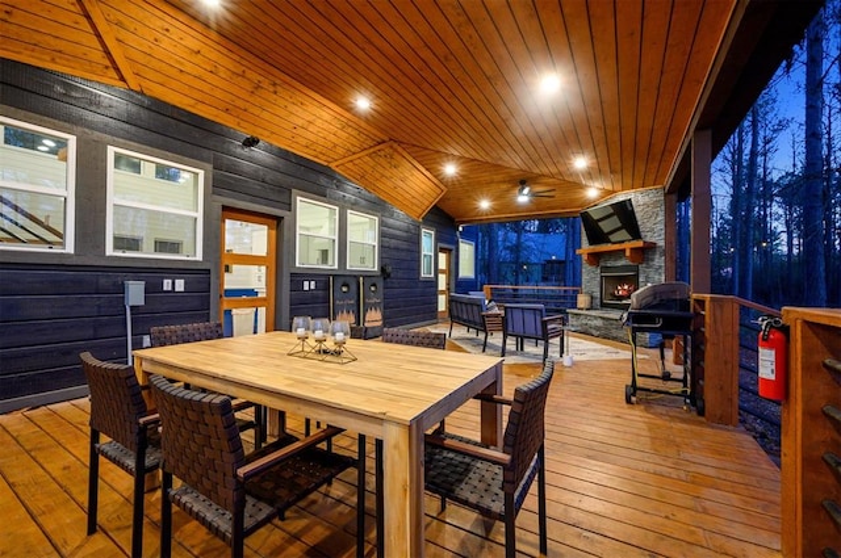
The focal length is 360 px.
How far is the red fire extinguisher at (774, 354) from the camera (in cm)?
147.9
